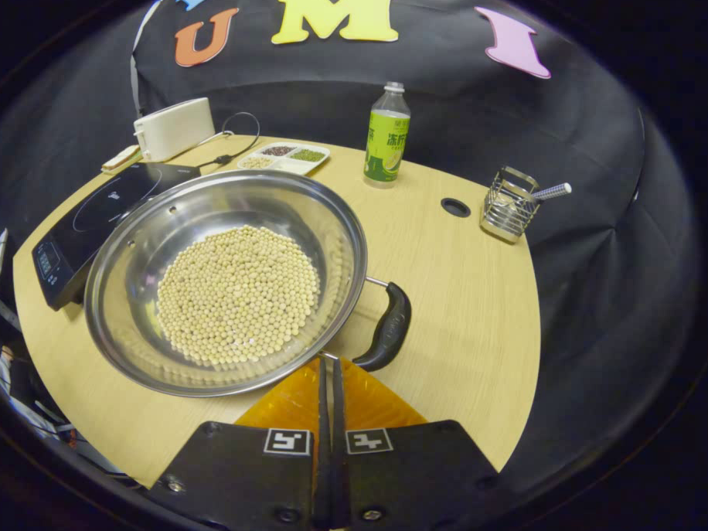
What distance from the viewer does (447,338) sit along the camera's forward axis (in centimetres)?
23.0

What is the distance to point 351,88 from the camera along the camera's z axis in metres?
0.493

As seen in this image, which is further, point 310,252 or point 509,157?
point 509,157

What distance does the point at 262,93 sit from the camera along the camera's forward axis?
542 millimetres

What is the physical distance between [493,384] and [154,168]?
0.658 m

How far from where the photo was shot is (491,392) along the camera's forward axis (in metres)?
0.187

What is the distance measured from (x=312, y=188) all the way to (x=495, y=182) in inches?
12.59

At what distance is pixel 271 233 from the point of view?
0.256m

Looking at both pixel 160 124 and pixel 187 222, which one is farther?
pixel 160 124

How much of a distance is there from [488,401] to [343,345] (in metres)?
0.161

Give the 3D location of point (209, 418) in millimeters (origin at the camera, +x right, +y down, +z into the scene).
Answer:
(-116, 147, 143)

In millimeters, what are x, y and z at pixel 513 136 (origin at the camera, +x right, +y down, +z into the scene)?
(410, -358, 440)

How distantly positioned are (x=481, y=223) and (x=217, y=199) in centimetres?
38.3

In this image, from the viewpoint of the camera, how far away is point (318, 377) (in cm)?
11.8

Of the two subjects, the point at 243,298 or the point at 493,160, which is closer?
the point at 243,298

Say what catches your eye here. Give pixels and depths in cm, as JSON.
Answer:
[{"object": "pot", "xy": [227, 280], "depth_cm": 21.8}, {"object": "green-labelled bottle", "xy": [387, 135], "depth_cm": 33.3}]

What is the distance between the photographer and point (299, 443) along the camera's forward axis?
0.060 meters

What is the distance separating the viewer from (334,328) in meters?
0.138
